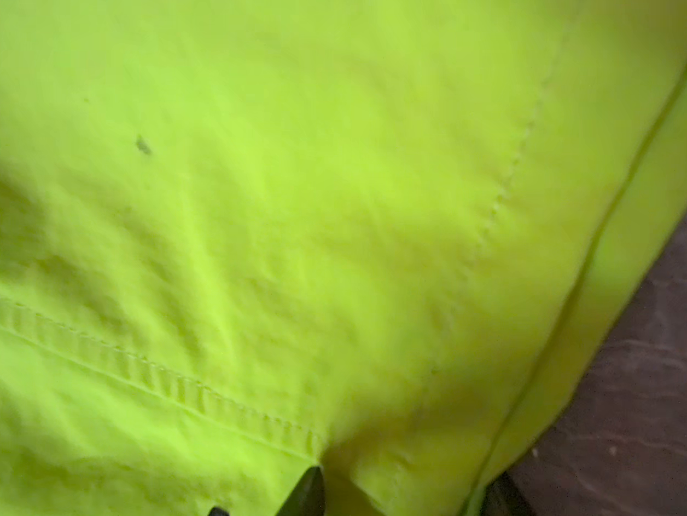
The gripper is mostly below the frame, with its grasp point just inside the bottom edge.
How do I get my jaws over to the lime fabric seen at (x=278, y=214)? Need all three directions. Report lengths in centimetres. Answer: 2.7 centimetres to the left, 6.1 centimetres up and 2.5 centimetres forward
